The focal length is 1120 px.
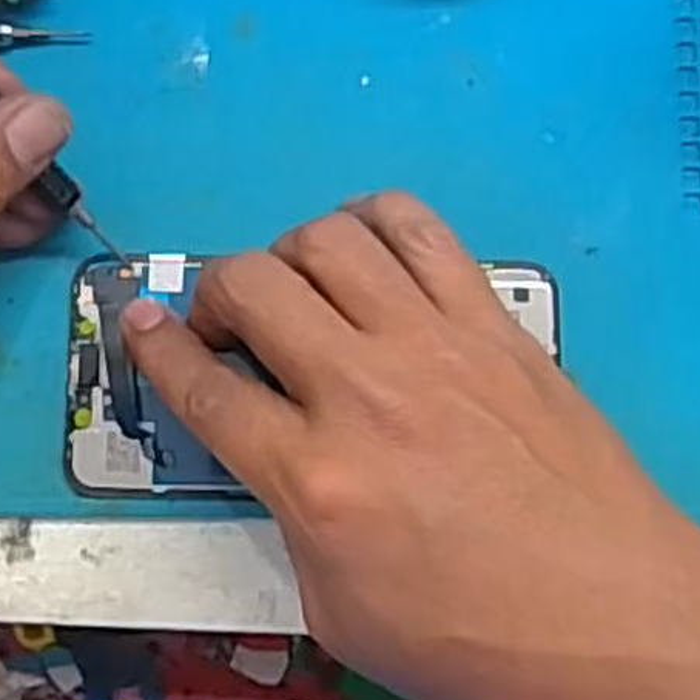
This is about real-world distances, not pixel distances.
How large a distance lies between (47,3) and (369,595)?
203mm

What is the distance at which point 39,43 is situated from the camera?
1.097 feet

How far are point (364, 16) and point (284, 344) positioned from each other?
131mm

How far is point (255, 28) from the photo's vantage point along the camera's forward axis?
345 millimetres

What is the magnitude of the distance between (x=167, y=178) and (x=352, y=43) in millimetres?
72

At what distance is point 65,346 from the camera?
0.33 m

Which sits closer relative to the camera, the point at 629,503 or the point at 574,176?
the point at 629,503

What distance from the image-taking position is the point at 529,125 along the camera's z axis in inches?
13.81

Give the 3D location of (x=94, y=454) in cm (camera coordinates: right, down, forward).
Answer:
(-7.5, 3.0, 32.9)

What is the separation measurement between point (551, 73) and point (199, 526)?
0.584 ft

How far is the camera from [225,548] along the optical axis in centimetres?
33.5

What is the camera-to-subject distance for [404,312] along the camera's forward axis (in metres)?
0.28

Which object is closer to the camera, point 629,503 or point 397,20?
point 629,503

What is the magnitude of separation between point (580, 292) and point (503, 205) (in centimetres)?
3.5

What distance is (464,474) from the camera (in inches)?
10.28

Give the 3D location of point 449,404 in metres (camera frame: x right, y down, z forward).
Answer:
(0.023, 0.012, 0.267)

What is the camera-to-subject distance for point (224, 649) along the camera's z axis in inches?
16.97

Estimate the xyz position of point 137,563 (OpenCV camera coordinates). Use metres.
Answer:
(-0.063, 0.062, 0.334)

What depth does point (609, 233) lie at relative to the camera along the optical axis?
1.151 ft

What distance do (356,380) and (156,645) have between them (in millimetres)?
204
